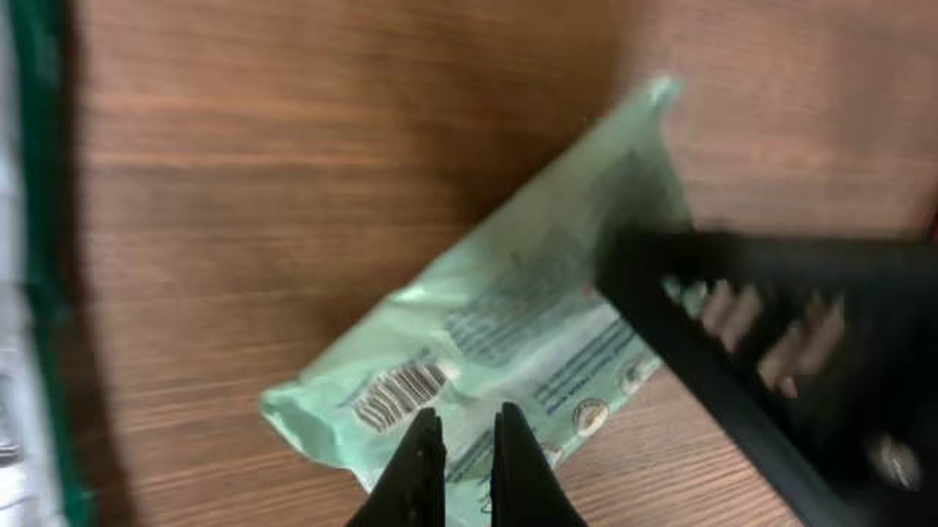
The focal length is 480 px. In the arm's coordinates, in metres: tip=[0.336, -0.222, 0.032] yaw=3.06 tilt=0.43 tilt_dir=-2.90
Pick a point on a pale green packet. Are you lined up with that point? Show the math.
Pale green packet: at (500, 331)
Going straight down, the gripper lands at: (420, 363)
Offset right in the picture ≈ 0.021 m
Offset up in the picture ≈ 0.007 m
Picture right, in the arm's axes = (cos(yaw), sin(yaw)) = (cos(3.06), sin(3.06)) = (-0.997, 0.082)
Picture up, in the arm's axes = (-sin(yaw), cos(yaw)) = (-0.082, -0.997)
Move = offset right × picture right + offset up × picture up = 0.021 × (-0.997, 0.082) + 0.007 × (-0.082, -0.997) = (-0.022, -0.005) m
Target = tip + move = (0.336, -0.222) + (-0.022, -0.005) = (0.314, -0.227) m
Distance to move = √((-0.022)² + (-0.005)²) = 0.023 m
Lined up (within 0.02 m)? 0.023 ≥ 0.02, so no
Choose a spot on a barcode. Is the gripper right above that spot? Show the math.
Barcode: at (402, 390)
Going straight down, the gripper lands at: (420, 363)
Offset right in the picture ≈ -0.005 m
Offset up in the picture ≈ -0.006 m
Picture right, in the arm's axes = (cos(yaw), sin(yaw)) = (cos(3.06), sin(3.06)) = (-0.997, 0.082)
Picture up, in the arm's axes = (-sin(yaw), cos(yaw)) = (-0.082, -0.997)
Move = offset right × picture right + offset up × picture up = -0.005 × (-0.997, 0.082) + (-0.006) × (-0.082, -0.997) = (0.005, 0.006) m
Target = tip + move = (0.336, -0.222) + (0.005, 0.006) = (0.341, -0.216) m
Distance to move = √(0.005² + 0.006²) = 0.008 m
Lined up (within 0.02 m)? 0.008 < 0.02, so yes
